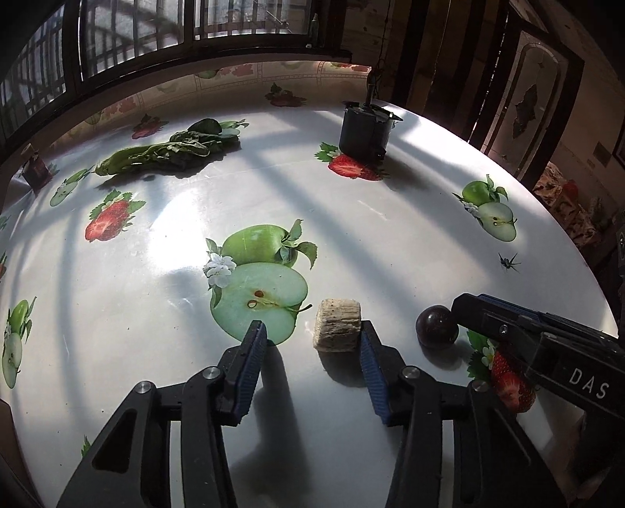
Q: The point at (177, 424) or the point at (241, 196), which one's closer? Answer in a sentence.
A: Checking the point at (241, 196) against the point at (177, 424), the one with less depth is the point at (177, 424).
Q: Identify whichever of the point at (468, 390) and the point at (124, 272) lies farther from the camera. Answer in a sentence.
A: As for the point at (468, 390) and the point at (124, 272), the farther away is the point at (124, 272).
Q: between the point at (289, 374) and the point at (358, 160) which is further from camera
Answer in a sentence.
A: For the point at (289, 374) versus the point at (358, 160), the deeper object is the point at (358, 160).
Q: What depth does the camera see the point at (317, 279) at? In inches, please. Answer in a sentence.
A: The camera is separated from the point at (317, 279) by 6 inches.
